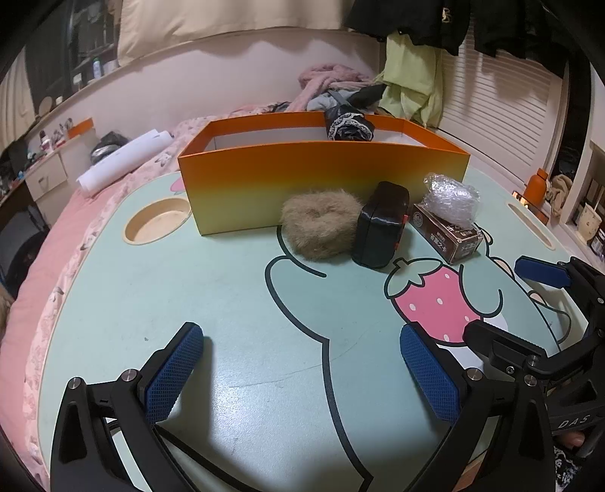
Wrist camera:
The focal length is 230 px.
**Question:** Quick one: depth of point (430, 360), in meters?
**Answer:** 0.075 meters

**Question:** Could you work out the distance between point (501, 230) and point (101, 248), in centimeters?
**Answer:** 42.0 centimeters

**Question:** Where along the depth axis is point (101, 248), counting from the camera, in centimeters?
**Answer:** 16.6 centimeters

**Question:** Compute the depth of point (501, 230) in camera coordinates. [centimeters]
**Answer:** 18.7 centimeters

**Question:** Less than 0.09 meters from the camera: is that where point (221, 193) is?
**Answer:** no

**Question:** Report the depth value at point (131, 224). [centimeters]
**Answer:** 19.5 centimeters

